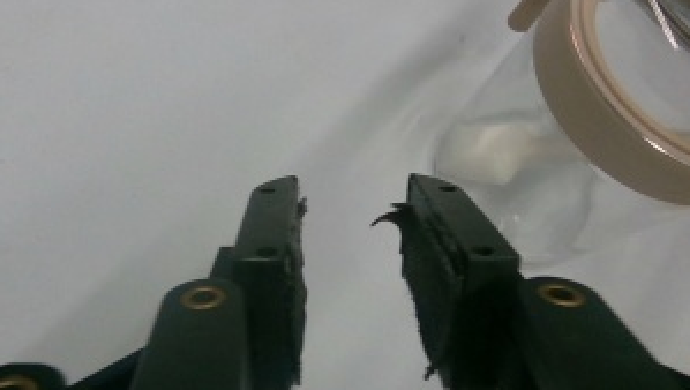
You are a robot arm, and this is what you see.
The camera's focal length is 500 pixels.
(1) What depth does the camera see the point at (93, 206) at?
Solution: 17.6 cm
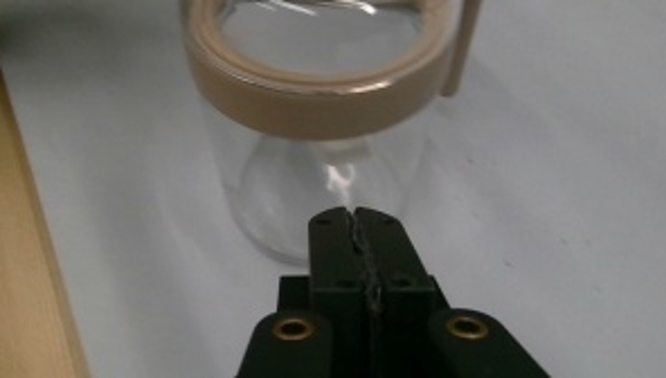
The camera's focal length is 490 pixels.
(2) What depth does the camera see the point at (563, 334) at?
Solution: 18.2 cm
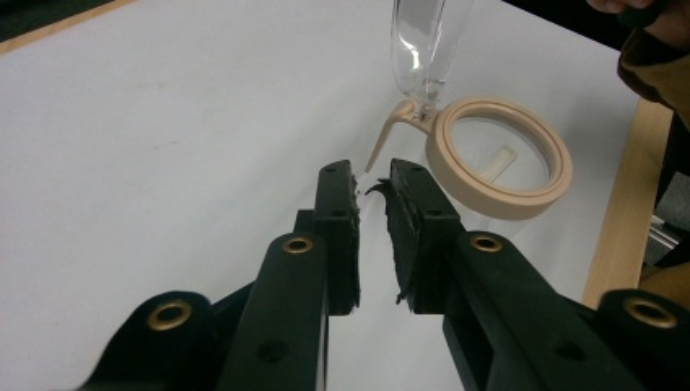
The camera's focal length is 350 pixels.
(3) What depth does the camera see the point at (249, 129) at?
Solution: 29.8 cm
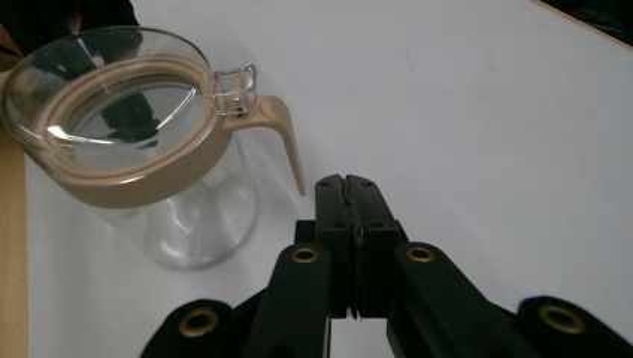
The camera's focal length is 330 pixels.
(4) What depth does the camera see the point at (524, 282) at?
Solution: 18.1 cm
